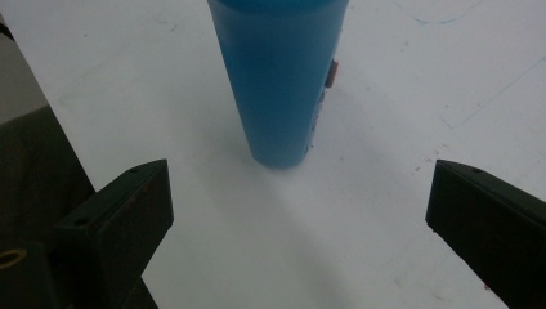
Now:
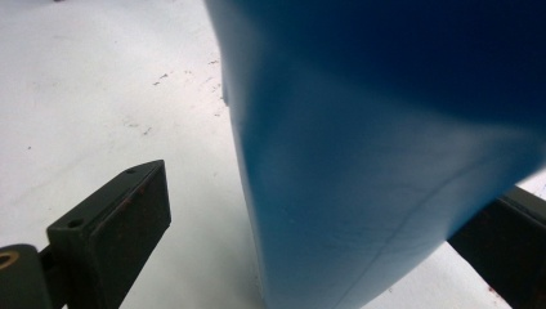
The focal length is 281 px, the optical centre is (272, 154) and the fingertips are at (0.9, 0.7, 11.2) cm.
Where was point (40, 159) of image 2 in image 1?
[94, 43]
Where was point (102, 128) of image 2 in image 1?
[138, 23]
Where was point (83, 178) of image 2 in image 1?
[127, 63]
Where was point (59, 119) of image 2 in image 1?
[104, 12]
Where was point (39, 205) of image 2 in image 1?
[97, 80]
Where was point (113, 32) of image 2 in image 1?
out of view
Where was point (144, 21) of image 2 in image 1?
out of view
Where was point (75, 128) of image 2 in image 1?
[117, 21]
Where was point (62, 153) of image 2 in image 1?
[110, 42]
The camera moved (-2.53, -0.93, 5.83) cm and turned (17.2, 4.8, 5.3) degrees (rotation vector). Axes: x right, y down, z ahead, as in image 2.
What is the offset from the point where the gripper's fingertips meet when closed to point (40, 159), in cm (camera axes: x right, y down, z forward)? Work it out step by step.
Same point in image 1: (94, 43)
Lens distortion: small
With the camera's turn undone = (94, 43) rotated by (-17.2, -4.8, -5.3) degrees = (66, 146)
Shift in x = 66 - 40 = 26 px
Pixels from centre = 66 - 272 = -206 px
Depth = (focal length * move right - pixels from centre * move ahead) / shift = (281 * (-2.53) - (-206) * 5.83) / 26 = (-710.93 - (-1200.98)) / 26 = 490.05 / 26 = 18.8 cm
Right of the camera ~ -15.7 cm
Down from the camera ~ 0.3 cm
Offset = (right, down, depth) - fingertips = (-15.7, 0.3, 18.8) - (0.9, 0.7, 11.2) = (-16.6, -0.4, 7.6) cm
Between the fingers? no
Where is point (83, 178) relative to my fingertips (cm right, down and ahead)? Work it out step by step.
Same point in image 1: (127, 63)
Lens distortion: small
With the camera's turn undone = (127, 63) rotated by (-17.2, -4.8, -5.3) degrees = (99, 163)
Shift in x = 99 - 83 = 16 px
Pixels from centre = 99 - 272 = -173 px
Depth = (focal length * move right - pixels from centre * move ahead) / shift = (281 * (-2.53) - (-173) * 5.83) / 16 = (-710.93 - (-1008.59)) / 16 = 297.66 / 16 = 18.6 cm
Right of the camera = (x - centre x) * depth / focal length = (83 - 272) * 18.6 / 281 = -12.5 cm
Down from the camera = (y - centre y) * depth / focal length = (178 - 154) * 18.6 / 281 = 1.6 cm
Offset = (right, down, depth) - fingertips = (-12.5, 1.6, 18.6) - (0.9, 0.7, 11.2) = (-13.4, 0.9, 7.4) cm
Between the fingers? no
